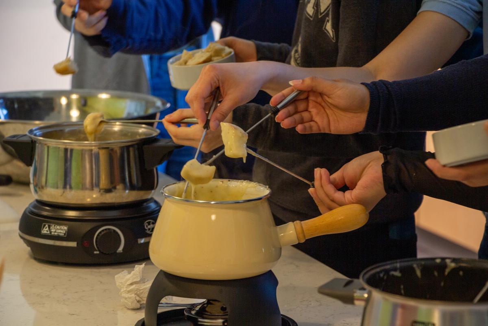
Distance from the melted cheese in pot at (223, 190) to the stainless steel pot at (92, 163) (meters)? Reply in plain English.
Around 0.28 m.
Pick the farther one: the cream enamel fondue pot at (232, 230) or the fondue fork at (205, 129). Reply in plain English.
The fondue fork is deeper.
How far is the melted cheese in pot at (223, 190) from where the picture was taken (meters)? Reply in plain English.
About 1.29 m.
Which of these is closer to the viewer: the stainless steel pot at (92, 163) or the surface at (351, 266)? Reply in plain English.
The stainless steel pot at (92, 163) is nearer.
